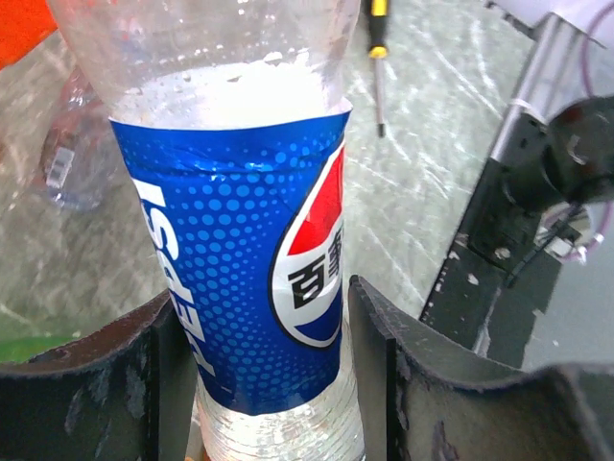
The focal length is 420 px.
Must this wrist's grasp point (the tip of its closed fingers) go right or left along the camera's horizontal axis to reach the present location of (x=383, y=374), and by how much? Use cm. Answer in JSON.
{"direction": "right", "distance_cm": 2.6}

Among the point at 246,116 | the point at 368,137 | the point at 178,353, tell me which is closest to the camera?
the point at 246,116

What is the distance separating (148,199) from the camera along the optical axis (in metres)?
0.080

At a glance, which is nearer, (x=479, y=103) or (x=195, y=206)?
(x=195, y=206)

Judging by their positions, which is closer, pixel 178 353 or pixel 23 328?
pixel 178 353

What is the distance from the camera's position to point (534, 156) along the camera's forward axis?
0.428 metres

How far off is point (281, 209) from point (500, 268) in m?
0.424

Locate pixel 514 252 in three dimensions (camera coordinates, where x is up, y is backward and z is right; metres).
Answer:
(-0.023, -0.448, 0.223)

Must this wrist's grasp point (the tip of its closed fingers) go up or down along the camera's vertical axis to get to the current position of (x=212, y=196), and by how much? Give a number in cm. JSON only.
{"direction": "up", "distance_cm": 2.5}

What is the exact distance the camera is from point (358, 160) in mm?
436

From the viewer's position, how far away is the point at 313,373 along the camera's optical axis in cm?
10.4

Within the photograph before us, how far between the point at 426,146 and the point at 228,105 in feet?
1.404

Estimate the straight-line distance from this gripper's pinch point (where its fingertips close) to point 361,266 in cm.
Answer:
26.4

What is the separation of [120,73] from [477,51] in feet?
1.828

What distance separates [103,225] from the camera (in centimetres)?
35.1

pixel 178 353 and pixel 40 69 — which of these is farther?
pixel 40 69

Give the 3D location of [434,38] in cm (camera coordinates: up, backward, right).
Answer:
(23.6, -51.2, 15.6)

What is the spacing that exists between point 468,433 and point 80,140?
15.69 inches

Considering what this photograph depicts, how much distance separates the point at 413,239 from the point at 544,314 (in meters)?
0.166

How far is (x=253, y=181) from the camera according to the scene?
0.243ft

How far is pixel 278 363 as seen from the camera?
9.7 cm

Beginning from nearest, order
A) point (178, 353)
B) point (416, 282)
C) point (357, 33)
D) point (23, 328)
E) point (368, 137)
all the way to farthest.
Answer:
point (178, 353) → point (23, 328) → point (416, 282) → point (368, 137) → point (357, 33)

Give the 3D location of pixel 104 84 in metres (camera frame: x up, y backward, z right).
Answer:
(0.026, -0.073, -0.036)

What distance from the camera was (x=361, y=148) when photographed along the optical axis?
1.446ft

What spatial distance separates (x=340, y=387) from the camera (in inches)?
4.56

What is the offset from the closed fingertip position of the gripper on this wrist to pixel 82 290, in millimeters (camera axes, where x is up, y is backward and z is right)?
(-31, -184, -174)

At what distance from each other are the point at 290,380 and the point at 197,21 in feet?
0.261
